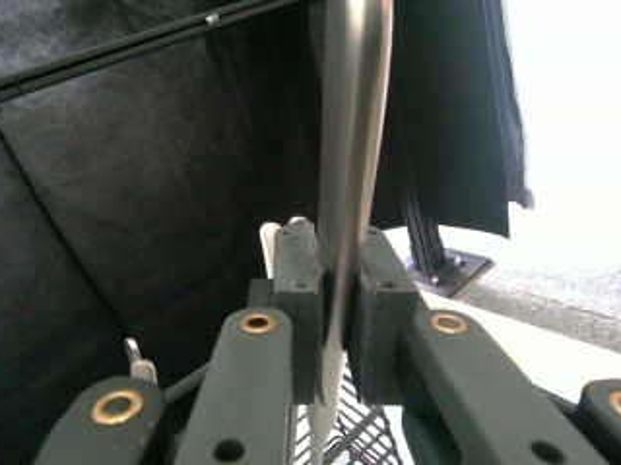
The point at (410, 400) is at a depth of 7.5 cm.
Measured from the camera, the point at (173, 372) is 119.3 cm away.
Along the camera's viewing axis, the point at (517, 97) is 165.6 cm out.
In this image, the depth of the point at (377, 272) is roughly 8.2 cm.
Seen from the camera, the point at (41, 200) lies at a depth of 93.8 cm.
